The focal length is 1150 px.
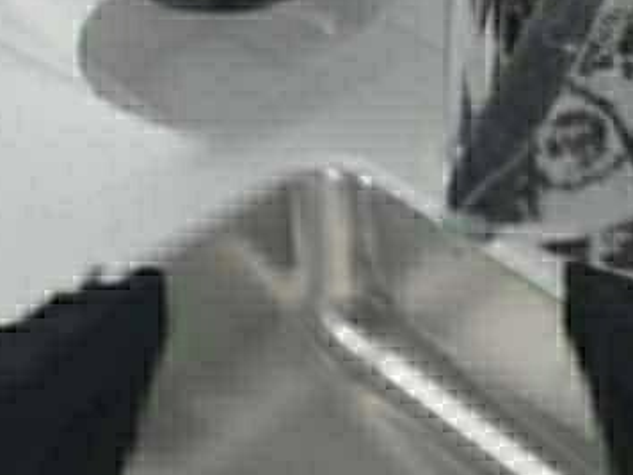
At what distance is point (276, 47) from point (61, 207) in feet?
0.511

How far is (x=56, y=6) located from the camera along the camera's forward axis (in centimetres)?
55.8

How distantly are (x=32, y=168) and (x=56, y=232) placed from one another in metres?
0.052

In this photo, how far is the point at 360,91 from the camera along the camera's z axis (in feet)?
2.011

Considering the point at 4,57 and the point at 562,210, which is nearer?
the point at 562,210

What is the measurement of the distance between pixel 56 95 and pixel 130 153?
72 millimetres

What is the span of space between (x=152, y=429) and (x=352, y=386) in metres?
0.109

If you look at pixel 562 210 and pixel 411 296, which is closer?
pixel 562 210

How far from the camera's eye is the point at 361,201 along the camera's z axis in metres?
0.558

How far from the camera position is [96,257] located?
549 millimetres

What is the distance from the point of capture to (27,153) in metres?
0.606

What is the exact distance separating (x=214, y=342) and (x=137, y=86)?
5.52 inches

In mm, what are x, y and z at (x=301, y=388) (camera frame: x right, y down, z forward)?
(-8, 82, 619)

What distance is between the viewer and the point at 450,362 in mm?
515

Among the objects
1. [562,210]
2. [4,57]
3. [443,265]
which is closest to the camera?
[562,210]

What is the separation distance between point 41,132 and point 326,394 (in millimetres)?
205

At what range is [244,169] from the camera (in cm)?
58.1

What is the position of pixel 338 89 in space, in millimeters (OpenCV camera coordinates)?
(12, -80, 616)

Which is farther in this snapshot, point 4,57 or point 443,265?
point 4,57

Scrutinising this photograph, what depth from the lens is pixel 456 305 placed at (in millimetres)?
505

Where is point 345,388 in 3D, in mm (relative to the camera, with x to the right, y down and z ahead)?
(15, 79, 601)

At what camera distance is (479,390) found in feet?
1.659

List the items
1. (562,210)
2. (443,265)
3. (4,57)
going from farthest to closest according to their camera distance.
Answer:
(4,57), (443,265), (562,210)
